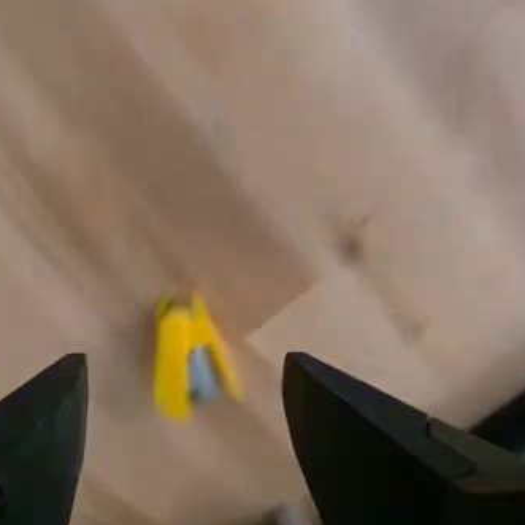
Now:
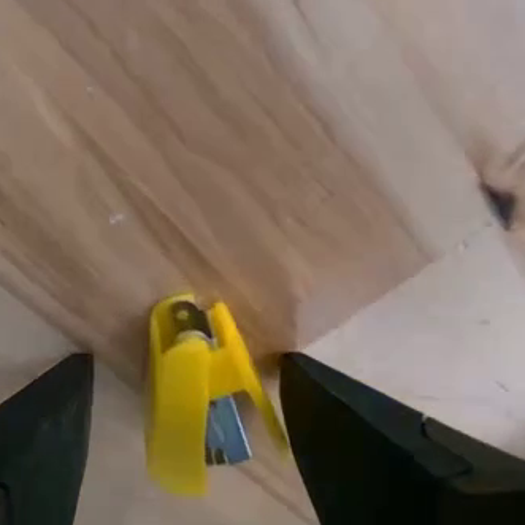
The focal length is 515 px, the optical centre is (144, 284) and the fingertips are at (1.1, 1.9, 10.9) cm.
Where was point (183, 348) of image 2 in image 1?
[176, 319]
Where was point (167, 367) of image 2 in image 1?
[163, 330]
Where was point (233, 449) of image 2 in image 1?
[205, 388]
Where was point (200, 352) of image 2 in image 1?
[183, 319]
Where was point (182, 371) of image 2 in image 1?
[172, 333]
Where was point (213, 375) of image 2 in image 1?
[191, 336]
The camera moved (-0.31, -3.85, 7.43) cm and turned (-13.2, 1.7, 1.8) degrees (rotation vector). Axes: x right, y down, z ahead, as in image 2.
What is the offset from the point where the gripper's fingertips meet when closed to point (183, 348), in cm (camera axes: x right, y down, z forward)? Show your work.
Match in image 1: (176, 319)
Lens distortion: small
Corrected for the turn = (176, 319) rotated by (13.2, -1.7, -1.8) degrees = (160, 199)
Parallax in y = 199 - 348 = -149 px
Pixels from centre = 199 - 284 = -85 px
Depth = (focal length * move down - pixels from centre * move ahead) / parallax = (515 * (-3.85) - (-85) * 7.43) / (-149) = (-1982.75 - (-631.55)) / (-149) = -1351.2 / (-149) = 9.1 cm
Right of the camera = (x - centre x) * depth / focal length = (183 - 144) * 9.1 / 515 = 0.7 cm
Down from the camera = (y - centre y) * depth / focal length = (348 - 284) * 9.1 / 515 = 1.1 cm
From the fingertips = (right, down, depth) - fingertips = (0.7, 1.1, 9.1) - (1.1, 1.9, 10.9) = (-0.4, -0.8, -1.8) cm
Between the fingers? maybe
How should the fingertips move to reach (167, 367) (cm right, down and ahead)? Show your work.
Match in image 1: (163, 330)
Lens distortion: small
Corrected for the turn = (163, 330) rotated by (13.2, -1.7, -1.8) degrees = (147, 210)
Parallax in y = 210 - 367 = -157 px
Pixels from centre = 210 - 284 = -74 px
Depth = (focal length * move down - pixels from centre * move ahead) / parallax = (515 * (-3.85) - (-74) * 7.43) / (-157) = (-1982.75 - (-549.82)) / (-157) = -1432.93 / (-157) = 9.1 cm
Right of the camera = (x - centre x) * depth / focal length = (167 - 144) * 9.1 / 515 = 0.4 cm
Down from the camera = (y - centre y) * depth / focal length = (367 - 284) * 9.1 / 515 = 1.5 cm
From the fingertips = (right, down, depth) - fingertips = (0.4, 1.5, 9.1) - (1.1, 1.9, 10.9) = (-0.7, -0.4, -1.8) cm
Between the fingers? yes
